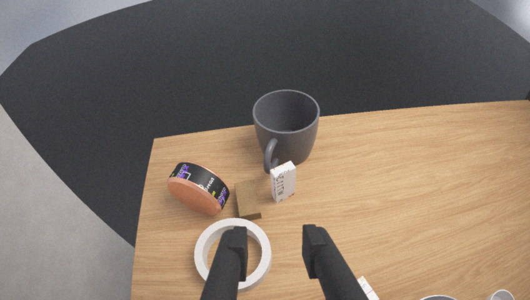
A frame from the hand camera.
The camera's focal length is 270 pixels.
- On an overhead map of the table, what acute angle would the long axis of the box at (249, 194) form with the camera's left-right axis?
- approximately 79°
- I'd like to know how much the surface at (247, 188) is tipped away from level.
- approximately 0°
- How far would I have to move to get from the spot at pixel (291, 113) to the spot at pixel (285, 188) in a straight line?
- approximately 144 mm
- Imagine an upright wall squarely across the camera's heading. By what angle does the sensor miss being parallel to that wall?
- approximately 49°
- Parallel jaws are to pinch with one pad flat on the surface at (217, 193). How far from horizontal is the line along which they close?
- approximately 26°
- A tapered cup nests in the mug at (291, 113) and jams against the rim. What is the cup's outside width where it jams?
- approximately 93 mm
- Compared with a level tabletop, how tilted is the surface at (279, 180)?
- approximately 90°
